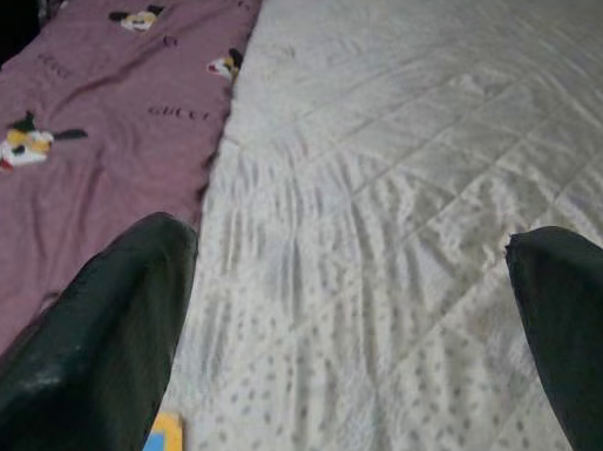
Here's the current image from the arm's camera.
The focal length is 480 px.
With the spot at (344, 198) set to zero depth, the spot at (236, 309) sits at -0.129 meters.
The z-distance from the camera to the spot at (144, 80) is 0.832 meters.
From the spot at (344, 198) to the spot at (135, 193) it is 0.263 meters.
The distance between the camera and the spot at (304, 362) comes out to 0.443 meters.
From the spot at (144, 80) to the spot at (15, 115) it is 0.207 meters.
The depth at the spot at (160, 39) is 0.950 meters.
